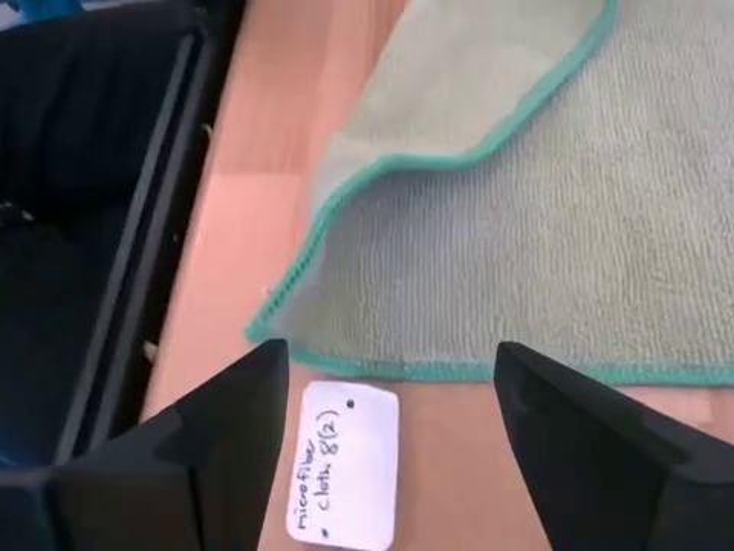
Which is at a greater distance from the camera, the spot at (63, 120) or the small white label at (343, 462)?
spot at (63, 120)
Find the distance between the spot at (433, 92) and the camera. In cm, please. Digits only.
21.4
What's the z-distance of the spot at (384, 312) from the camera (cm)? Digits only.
18.1
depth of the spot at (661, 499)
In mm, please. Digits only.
59
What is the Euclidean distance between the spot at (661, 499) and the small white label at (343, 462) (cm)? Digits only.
11.9
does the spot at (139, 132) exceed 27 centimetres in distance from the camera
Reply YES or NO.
YES
